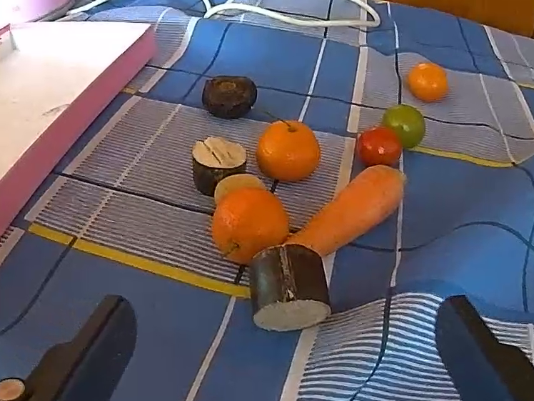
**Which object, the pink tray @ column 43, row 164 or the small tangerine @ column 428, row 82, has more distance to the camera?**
The small tangerine, by depth.

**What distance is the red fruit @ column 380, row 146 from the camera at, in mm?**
The red fruit @ column 380, row 146 sits about 284mm away.

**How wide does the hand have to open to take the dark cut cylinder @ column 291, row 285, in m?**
My estimate is 0.033m.

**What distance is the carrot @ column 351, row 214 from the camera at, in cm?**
23.1cm.

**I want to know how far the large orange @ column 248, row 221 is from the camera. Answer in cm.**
About 20.7cm from the camera.

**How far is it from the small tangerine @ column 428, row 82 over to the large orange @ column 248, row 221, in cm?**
22.9cm

